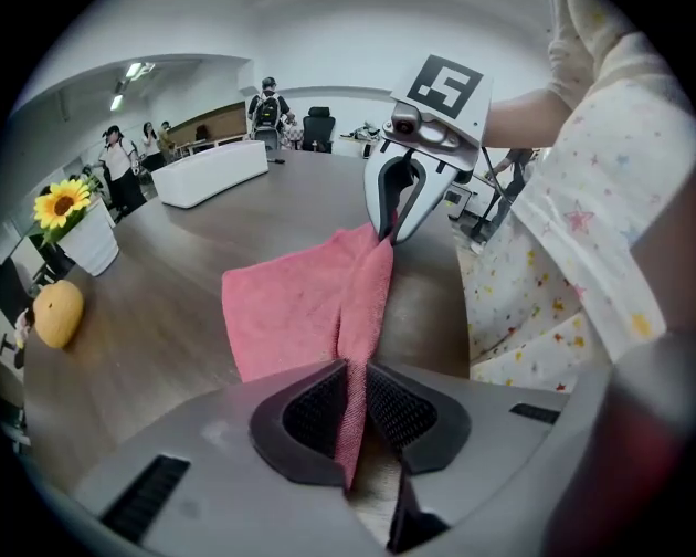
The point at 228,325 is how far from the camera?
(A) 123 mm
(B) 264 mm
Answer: A
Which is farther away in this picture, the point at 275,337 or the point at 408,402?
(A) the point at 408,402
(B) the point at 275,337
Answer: B
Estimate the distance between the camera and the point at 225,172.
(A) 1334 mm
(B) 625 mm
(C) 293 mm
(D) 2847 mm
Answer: C
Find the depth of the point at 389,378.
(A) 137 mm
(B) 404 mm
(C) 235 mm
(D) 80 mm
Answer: D
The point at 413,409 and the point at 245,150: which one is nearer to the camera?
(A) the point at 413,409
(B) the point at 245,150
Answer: A
